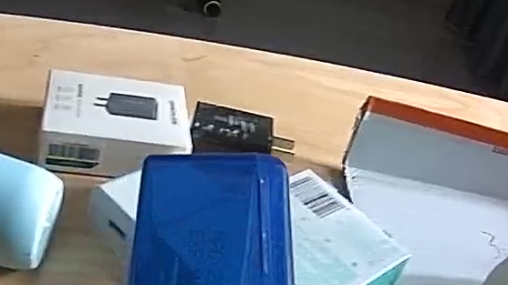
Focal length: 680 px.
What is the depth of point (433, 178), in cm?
37.5
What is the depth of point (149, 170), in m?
0.129
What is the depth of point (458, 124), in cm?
35.8
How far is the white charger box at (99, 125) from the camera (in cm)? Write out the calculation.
Real size: about 7.0 cm
Opposite edges: (42, 118), (189, 136)
Apparent size = sqrt((189 - 42)^2 + (136 - 118)^2) = 148 px
Depth = focal length * real size / apparent size = 680 * 7.0 / 148 = 32.2 cm
